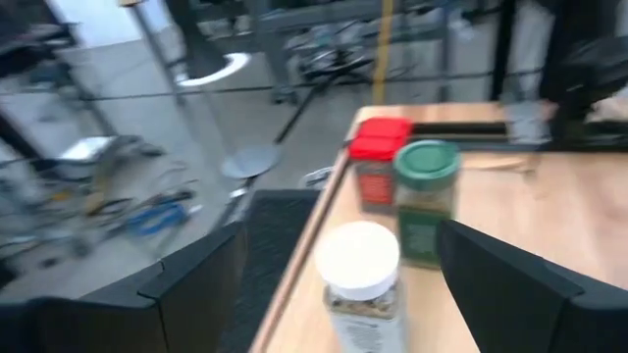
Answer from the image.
<question>Need to align with the small jar at pixel (358, 249): what's my horizontal and vertical correction in m?</question>
<answer>right 0.013, down 0.042</answer>
<question>Does the green-lidded jar at pixel (428, 158) appear on the left or right relative to the tool tip?</question>
<answer>right</answer>
<question>How far does the arm still need to advance before the fingertips are even with the green-lidded jar at pixel (428, 158) in m? Leave out the unit.</question>
<answer>0.121</answer>
<question>Along the approach axis only, how far from the fingertips to the small jar at pixel (358, 249) in m? Leave out the unit.</question>
<answer>0.057</answer>
